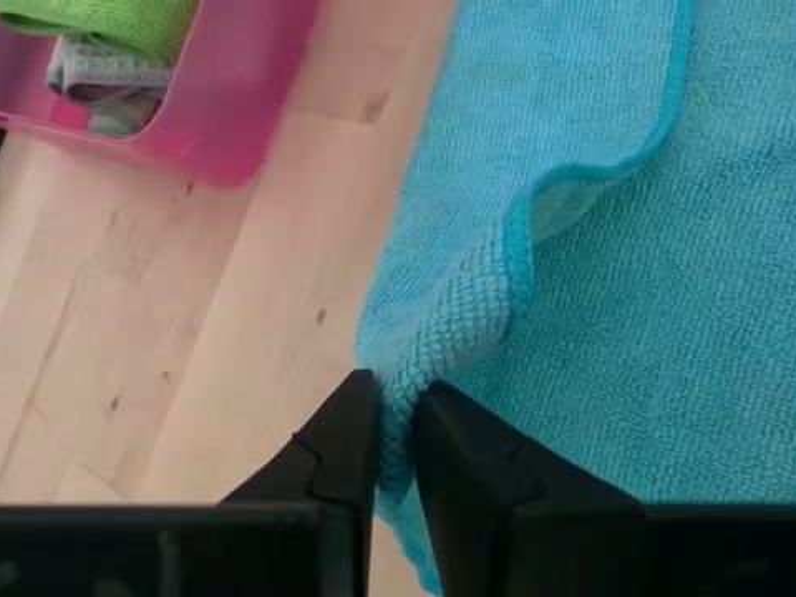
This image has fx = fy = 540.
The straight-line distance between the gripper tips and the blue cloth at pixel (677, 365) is 10.4 centimeters.
